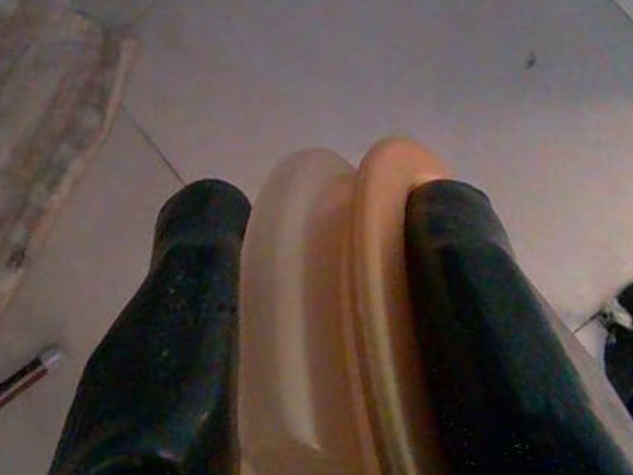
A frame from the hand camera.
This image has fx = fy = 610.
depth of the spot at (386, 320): 6.9 cm.
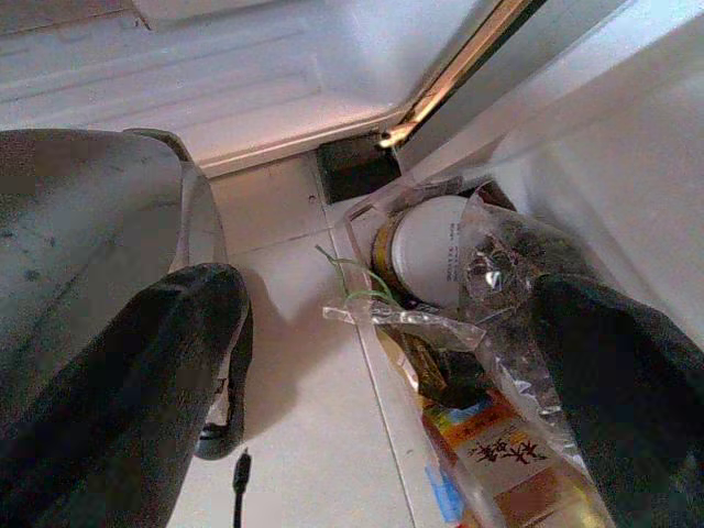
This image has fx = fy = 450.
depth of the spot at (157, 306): 7.2 cm.
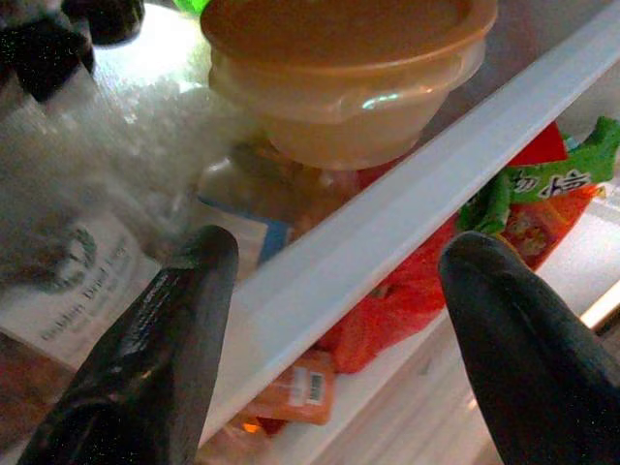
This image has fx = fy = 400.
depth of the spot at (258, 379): 11.1 cm.
